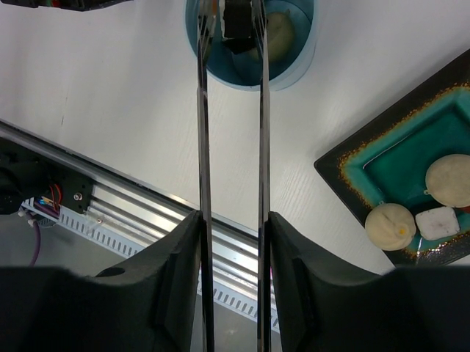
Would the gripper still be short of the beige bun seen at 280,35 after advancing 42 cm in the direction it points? No.
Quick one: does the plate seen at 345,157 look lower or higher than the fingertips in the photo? Higher.
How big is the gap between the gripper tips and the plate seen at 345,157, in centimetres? 25.2 cm.
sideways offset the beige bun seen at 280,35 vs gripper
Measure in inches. 1.9 in to the right.
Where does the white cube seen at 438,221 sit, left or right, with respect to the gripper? Right.
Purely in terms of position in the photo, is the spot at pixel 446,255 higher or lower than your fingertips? Lower.
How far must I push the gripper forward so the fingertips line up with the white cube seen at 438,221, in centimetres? 9.7 cm.
